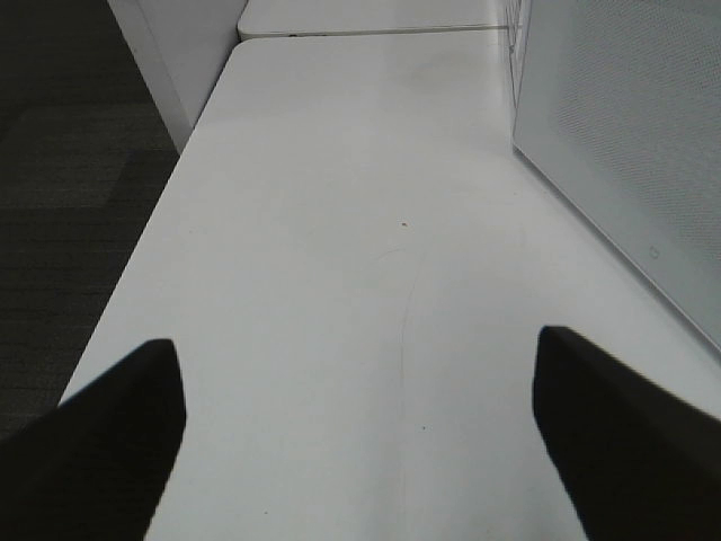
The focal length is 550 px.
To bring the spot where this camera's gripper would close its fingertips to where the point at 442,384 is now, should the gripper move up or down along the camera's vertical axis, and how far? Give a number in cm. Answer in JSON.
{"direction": "down", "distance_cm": 6.7}

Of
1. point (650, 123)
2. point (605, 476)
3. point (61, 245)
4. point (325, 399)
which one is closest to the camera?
point (605, 476)

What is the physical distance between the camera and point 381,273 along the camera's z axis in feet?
1.54

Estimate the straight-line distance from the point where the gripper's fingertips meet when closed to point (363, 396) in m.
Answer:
0.29

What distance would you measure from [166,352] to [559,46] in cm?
39.4

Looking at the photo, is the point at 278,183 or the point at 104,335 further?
the point at 278,183

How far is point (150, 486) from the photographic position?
10.4cm

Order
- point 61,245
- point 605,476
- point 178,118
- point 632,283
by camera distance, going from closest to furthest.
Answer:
point 605,476
point 632,283
point 178,118
point 61,245

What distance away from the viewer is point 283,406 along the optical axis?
400 millimetres

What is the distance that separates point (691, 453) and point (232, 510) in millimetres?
343

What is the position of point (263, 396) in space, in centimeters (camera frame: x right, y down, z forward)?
(-7.0, 11.0, 40.8)

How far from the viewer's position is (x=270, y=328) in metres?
0.45

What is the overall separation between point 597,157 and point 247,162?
34.1 centimetres

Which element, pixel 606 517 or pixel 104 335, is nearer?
pixel 606 517

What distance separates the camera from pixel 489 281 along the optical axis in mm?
451

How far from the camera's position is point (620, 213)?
0.42 m

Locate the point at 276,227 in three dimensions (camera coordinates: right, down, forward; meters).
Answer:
(-0.077, -0.017, 0.521)

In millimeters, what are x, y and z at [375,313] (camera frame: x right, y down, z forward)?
(14, 55, 443)

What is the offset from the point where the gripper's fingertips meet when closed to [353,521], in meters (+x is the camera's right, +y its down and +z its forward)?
(-0.003, 0.138, 0.224)

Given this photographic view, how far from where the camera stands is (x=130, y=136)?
1982 mm

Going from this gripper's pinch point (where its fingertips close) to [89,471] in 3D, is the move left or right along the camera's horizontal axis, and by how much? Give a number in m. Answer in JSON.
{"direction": "left", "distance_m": 0.040}

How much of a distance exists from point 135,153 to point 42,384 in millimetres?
868

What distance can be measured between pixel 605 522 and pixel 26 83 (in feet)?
8.94

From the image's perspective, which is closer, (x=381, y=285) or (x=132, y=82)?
(x=381, y=285)

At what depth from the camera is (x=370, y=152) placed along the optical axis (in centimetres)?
57.5

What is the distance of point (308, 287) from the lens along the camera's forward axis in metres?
0.47

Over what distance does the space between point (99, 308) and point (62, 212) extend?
45.8cm
